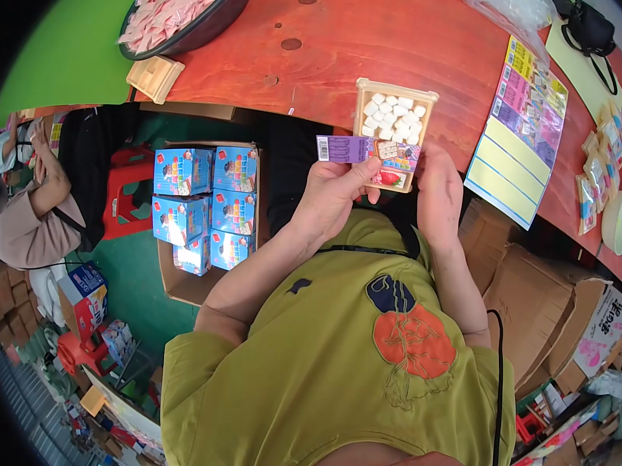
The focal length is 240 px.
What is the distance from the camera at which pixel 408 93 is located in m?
0.187

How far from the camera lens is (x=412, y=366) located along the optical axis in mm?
180

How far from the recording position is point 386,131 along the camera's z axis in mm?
225

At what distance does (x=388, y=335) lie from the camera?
0.691ft

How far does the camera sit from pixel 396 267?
0.297m

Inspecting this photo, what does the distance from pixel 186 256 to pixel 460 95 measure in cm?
97.5

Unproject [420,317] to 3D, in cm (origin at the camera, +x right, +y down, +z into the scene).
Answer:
(11.8, 9.4, 23.2)

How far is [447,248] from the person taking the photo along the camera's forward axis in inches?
10.35

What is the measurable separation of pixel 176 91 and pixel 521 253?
1.001 meters

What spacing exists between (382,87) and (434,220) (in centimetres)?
15.8

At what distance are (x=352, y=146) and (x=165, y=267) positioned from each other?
2.892ft

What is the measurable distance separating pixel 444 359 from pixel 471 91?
0.371m

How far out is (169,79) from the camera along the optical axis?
302mm

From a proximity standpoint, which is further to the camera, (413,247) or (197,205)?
(197,205)

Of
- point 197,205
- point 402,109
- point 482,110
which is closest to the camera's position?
point 402,109

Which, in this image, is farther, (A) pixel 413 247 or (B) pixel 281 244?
(A) pixel 413 247

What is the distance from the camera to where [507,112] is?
25.0 centimetres

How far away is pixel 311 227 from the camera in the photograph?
278mm

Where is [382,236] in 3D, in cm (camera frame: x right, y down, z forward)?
(10.7, 0.5, 35.0)

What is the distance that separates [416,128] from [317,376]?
0.827 ft

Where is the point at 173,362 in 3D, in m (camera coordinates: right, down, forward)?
(-0.151, 0.136, 0.199)

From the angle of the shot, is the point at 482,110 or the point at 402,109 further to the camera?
the point at 482,110

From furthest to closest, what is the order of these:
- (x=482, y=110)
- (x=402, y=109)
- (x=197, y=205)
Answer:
(x=197, y=205) > (x=482, y=110) > (x=402, y=109)
